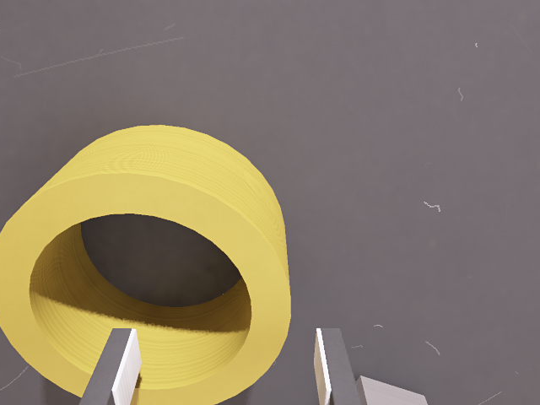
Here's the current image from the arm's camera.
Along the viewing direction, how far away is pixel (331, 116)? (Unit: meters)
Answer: Approximately 0.174 m.
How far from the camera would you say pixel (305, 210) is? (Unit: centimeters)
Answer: Approximately 19.2 cm.
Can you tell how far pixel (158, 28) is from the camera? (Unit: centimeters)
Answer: Approximately 15.9 cm.
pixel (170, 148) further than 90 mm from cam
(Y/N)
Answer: Y.
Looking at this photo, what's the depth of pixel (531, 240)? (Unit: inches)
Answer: Approximately 7.9 in.
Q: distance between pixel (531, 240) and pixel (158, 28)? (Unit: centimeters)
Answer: Approximately 17.7 cm.
